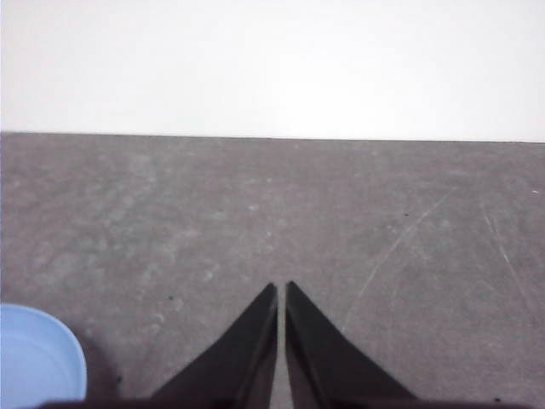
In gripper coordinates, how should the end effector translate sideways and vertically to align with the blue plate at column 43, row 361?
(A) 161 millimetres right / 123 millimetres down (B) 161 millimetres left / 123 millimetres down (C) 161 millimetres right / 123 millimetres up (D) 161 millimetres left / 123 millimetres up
B

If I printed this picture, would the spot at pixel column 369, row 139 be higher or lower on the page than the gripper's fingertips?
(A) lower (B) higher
B

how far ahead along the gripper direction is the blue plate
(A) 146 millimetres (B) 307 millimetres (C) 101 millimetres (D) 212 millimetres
C

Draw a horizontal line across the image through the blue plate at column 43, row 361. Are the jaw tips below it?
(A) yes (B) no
B

